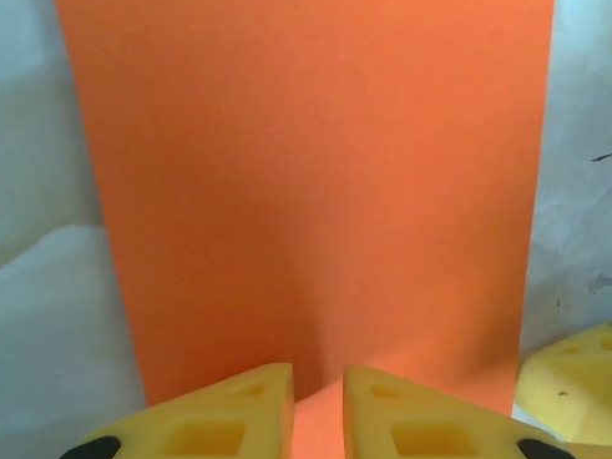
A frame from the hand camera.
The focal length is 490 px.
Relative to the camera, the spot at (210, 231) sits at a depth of 3.4 inches.
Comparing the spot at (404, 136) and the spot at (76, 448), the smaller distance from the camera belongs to the spot at (76, 448).
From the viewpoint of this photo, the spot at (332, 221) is 3.9 inches away.
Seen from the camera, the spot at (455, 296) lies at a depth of 4.8 inches.
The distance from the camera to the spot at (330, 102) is 3.6 inches.
